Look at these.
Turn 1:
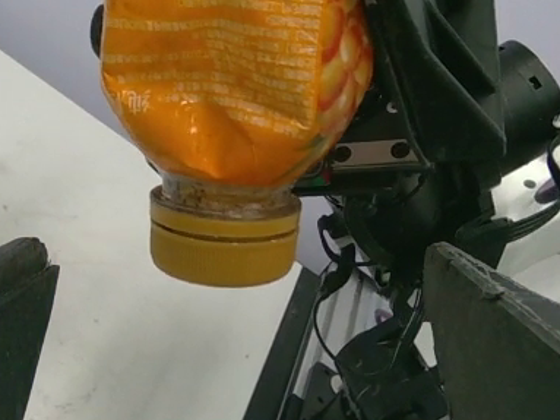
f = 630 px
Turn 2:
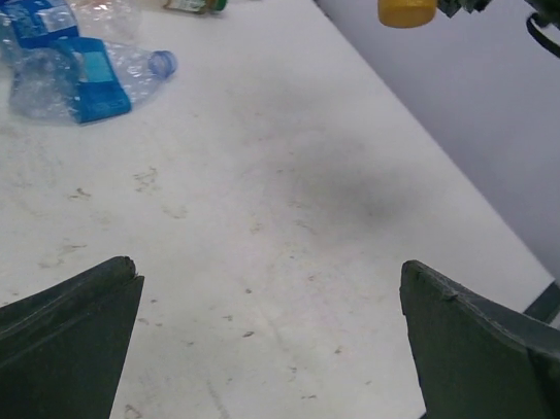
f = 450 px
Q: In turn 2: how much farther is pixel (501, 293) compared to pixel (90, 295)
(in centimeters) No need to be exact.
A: 50
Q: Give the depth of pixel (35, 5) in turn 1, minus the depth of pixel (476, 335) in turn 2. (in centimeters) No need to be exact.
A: 69
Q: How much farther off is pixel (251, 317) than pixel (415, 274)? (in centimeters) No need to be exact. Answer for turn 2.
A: 30
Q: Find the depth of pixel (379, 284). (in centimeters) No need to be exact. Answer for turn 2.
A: 53
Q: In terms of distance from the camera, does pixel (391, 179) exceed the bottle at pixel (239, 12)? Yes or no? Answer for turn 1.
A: yes
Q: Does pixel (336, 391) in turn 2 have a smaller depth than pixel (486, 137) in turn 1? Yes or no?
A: no
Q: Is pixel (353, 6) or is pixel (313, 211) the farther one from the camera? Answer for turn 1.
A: pixel (313, 211)
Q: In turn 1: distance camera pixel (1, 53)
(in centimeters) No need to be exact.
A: 75
